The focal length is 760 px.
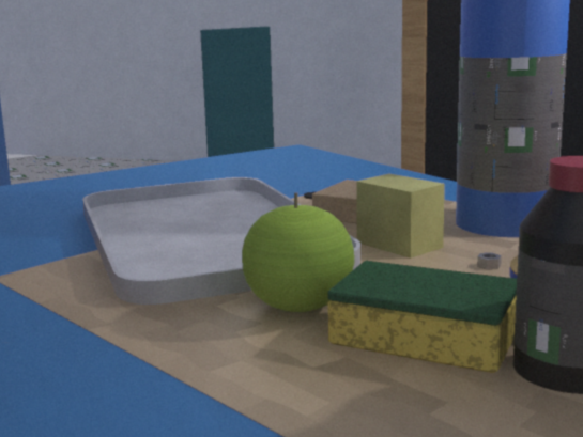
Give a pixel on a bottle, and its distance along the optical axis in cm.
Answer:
(574,282), 39.5 cm

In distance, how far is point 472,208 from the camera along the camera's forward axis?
69.3 centimetres

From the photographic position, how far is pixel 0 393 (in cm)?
42.0

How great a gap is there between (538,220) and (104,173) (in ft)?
2.357

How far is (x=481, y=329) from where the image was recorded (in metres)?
0.428

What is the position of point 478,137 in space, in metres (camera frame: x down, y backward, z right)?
(-0.071, -0.672, 0.162)

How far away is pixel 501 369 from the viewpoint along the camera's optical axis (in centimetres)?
43.9

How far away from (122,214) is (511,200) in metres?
0.383

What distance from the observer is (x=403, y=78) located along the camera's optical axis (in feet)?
7.979

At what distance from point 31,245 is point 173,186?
0.197m

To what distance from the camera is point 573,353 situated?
15.93 inches

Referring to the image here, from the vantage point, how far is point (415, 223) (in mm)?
628

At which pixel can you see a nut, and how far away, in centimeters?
(489, 261), 59.9 centimeters

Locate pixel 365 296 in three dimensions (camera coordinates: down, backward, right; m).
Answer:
(0.046, -0.455, 0.043)

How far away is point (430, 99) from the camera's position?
130.1 cm

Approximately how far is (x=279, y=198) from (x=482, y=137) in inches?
8.64

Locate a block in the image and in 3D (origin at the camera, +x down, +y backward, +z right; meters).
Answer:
(400,214), at (-0.004, -0.631, 0.089)

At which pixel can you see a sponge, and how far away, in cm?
(425,314), 44.1 cm
